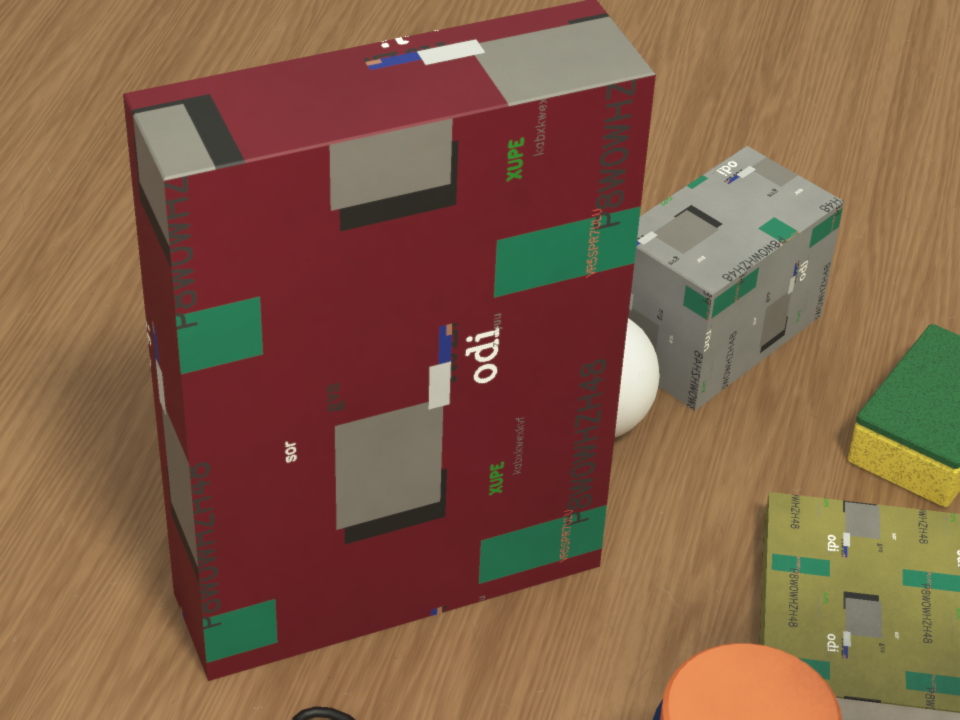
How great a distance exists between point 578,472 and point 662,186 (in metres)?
0.32

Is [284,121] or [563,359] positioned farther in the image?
[563,359]

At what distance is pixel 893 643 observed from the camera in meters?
0.92

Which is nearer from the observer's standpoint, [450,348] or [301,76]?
[301,76]

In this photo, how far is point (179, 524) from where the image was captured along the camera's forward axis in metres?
0.89

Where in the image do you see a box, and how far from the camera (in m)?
(731,271), 1.013 m

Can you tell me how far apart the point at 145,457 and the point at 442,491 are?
19.4 centimetres

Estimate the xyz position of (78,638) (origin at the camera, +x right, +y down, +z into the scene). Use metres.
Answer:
(-0.182, 0.127, 0.934)

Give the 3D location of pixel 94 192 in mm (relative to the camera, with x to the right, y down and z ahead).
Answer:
(-219, -95, 1169)

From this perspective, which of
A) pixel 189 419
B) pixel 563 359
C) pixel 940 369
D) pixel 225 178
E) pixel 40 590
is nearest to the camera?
pixel 225 178

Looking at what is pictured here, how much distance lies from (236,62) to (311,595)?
1.531 ft

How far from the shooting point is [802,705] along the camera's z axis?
77.4 centimetres

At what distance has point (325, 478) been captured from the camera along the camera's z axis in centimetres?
85.9

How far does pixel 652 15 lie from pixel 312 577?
55.9 cm

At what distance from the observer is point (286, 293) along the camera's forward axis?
78.2 centimetres

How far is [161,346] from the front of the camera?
816 millimetres

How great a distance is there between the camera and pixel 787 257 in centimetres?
104.2

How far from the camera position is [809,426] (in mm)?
1051
